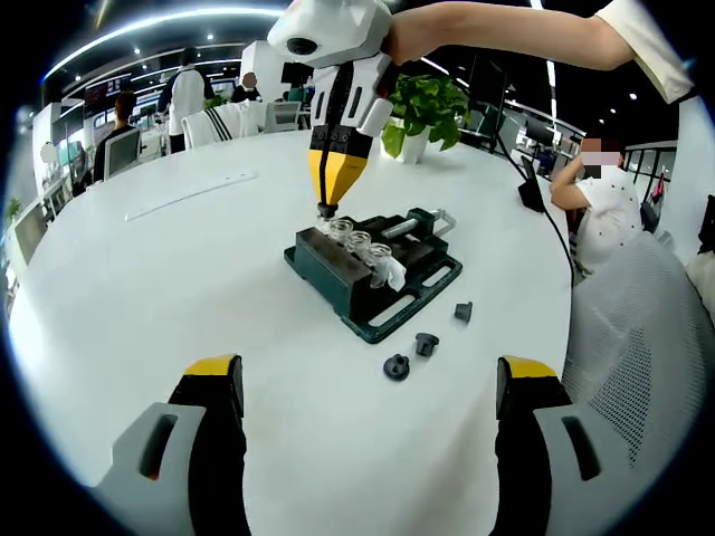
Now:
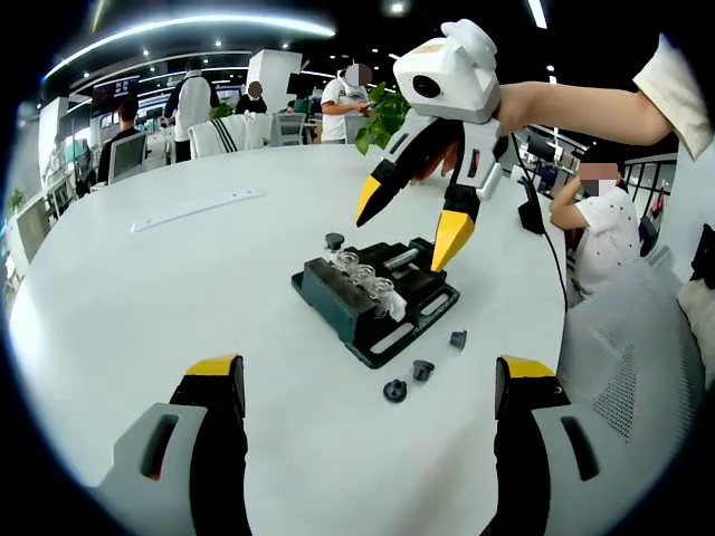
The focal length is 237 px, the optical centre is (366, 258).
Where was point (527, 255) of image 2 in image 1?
[529, 231]
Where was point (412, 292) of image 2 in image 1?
[412, 262]
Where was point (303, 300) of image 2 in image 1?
[296, 274]
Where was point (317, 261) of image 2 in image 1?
[310, 231]
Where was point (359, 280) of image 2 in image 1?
[353, 247]
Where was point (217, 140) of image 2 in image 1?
[211, 129]
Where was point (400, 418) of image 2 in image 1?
[403, 396]
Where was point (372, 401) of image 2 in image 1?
[372, 379]
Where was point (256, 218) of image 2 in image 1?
[250, 198]
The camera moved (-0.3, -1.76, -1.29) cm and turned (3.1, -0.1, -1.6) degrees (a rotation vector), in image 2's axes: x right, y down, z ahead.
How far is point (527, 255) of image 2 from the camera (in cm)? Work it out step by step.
Match in image 1: (529, 231)
Lens distortion: too large to triangulate
Estimated depth ≈ 42.0 cm
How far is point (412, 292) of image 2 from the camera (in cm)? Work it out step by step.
Match in image 1: (412, 262)
Lens distortion: small
With the camera's turn undone = (412, 262) rotated by (-3.1, 0.1, 1.6) degrees = (412, 276)
Shift in y = 276 − 292 = -16 px
Pixels from centre = 276 − 258 = 18 px
Depth = (focal length × move down − pixels from centre × move ahead) / shift = (237 × (-1.76) − 18 × (-1.29)) / (-16) = (-417.12 − (-23.22)) / (-16) = -393.9 / (-16) = 24.6 cm
